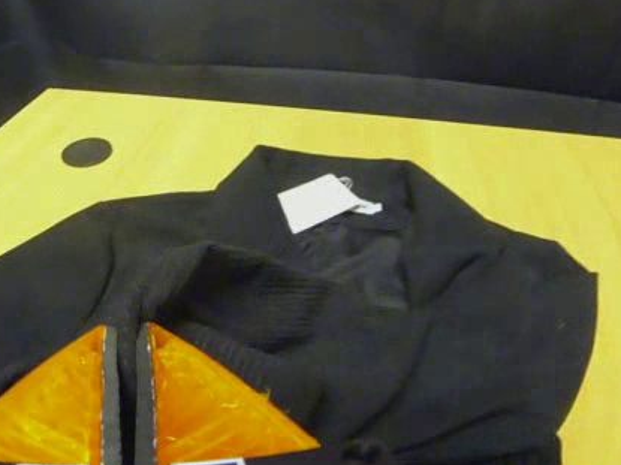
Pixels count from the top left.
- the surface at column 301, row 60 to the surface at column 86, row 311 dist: 532 mm
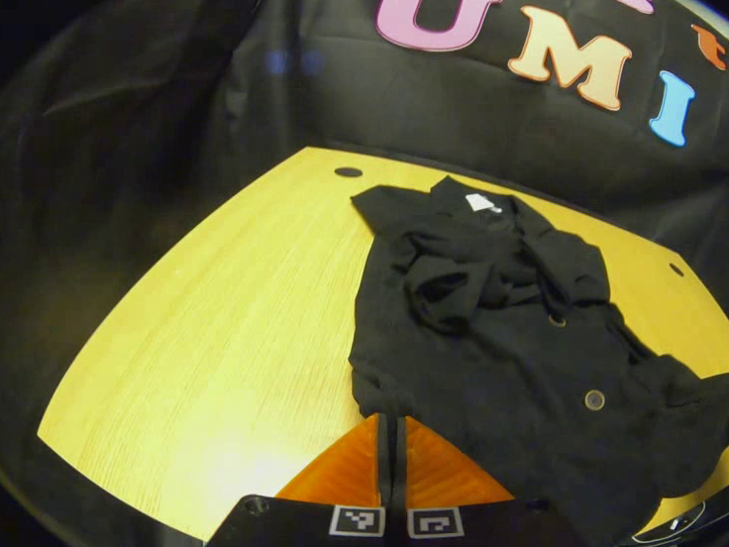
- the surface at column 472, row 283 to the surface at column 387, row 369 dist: 110 mm
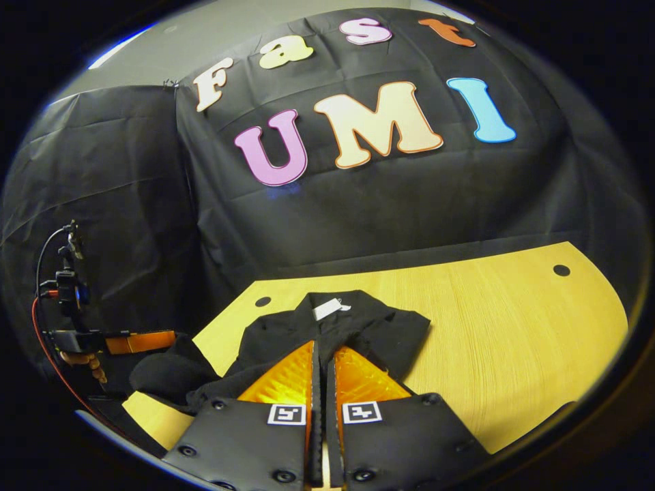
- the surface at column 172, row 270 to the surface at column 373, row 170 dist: 879 mm
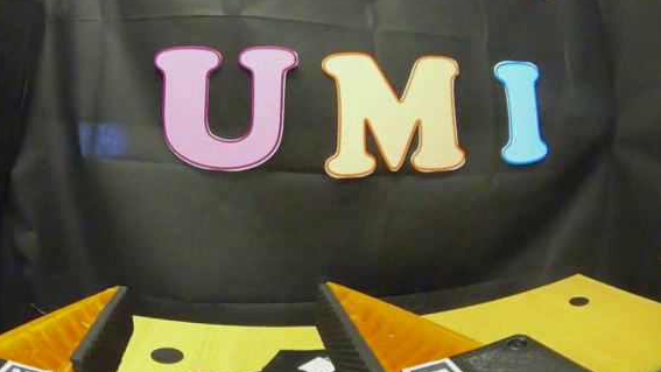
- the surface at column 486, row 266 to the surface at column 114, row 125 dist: 979 mm
